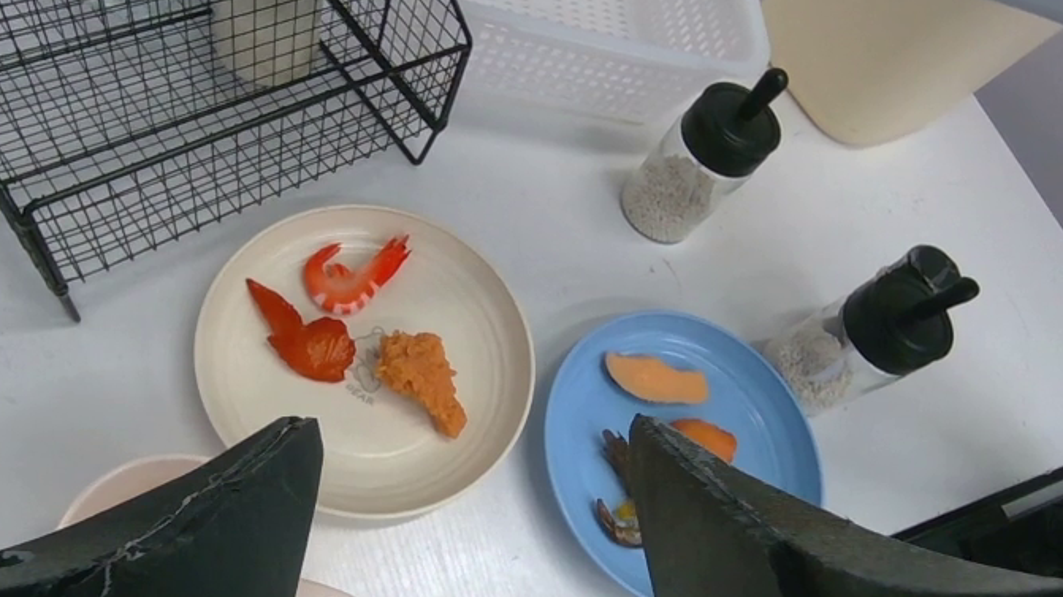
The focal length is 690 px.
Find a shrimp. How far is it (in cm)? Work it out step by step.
Location: (342, 288)
Edges: (304, 283), (394, 273)
Size in the image = √((394 − 304)² + (283 − 273)²) = 91 px
True size ≈ 5.6 cm
Depth = focal length × true size ÷ size in the image = 690 × 5.6 ÷ 91 = 42.5 cm
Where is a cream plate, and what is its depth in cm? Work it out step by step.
Location: (398, 471)
Edges: (226, 263), (504, 452)
Size in the image = √((504 − 226)² + (452 − 263)²) = 336 px
True size ≈ 19.7 cm
Depth = focal length × true size ÷ size in the image = 690 × 19.7 ÷ 336 = 40.5 cm
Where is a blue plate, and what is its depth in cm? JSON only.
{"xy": [753, 407], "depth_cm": 48.6}
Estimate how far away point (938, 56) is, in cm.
55.5
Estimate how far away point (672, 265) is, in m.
0.529
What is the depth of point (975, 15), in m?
0.520
